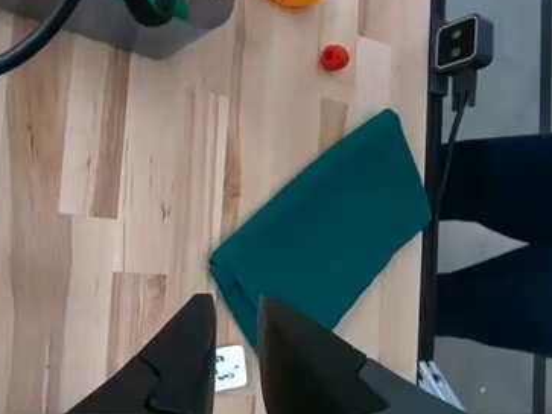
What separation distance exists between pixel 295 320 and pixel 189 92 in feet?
1.122

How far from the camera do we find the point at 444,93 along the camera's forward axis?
55.0 cm

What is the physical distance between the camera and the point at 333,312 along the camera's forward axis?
0.447 m

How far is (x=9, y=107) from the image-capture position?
0.329 m

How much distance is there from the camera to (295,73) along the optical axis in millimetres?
463

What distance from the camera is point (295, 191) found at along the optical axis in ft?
1.438

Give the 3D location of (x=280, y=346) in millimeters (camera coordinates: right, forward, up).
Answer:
(1, 86, -24)

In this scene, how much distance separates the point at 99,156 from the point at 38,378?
0.552ft

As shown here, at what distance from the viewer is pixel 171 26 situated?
0.333 m

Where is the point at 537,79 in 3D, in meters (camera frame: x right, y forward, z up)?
(1.043, 2.205, 0.510)

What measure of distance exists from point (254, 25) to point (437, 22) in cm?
22.6

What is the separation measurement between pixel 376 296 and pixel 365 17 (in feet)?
0.895

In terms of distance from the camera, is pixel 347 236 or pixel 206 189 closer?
pixel 206 189

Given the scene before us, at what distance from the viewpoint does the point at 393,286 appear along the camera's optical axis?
0.503m

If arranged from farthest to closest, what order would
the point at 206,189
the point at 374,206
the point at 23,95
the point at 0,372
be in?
the point at 374,206
the point at 206,189
the point at 23,95
the point at 0,372

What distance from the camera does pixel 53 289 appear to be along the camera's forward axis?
33.3 cm

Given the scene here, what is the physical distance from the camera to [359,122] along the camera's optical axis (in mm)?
498

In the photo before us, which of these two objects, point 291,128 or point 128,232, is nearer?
point 128,232

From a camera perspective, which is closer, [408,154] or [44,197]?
[44,197]

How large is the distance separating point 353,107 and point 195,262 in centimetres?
22.1

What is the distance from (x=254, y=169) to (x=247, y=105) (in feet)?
0.182

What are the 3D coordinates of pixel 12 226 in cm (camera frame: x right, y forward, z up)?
(-18.5, 32.3, -1.3)

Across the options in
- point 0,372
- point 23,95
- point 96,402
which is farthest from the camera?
point 23,95
